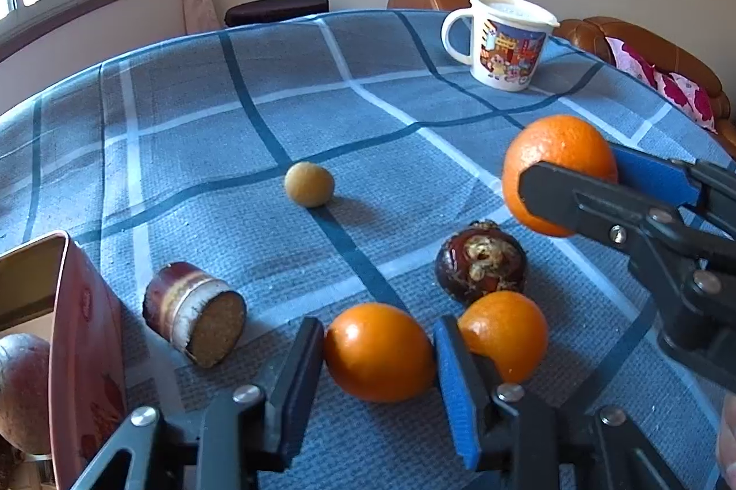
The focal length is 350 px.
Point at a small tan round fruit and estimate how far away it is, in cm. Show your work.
Location: (309, 184)
Opposite edges: (284, 177), (333, 193)
Span in the image = sqrt((333 - 284)**2 + (193 - 177)**2) = 52 px
True span ~ 2.8 cm
Depth = focal length * true span / span in the image = 350 * 2.8 / 52 = 18.8 cm
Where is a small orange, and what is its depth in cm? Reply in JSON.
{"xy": [379, 351], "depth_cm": 10.3}
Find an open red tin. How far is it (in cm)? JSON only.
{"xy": [88, 351], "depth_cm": 9.5}
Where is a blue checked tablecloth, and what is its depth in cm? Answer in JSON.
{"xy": [203, 144], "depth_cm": 23.6}
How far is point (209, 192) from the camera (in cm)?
19.7
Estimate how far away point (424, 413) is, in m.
0.12
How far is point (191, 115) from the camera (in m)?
0.26
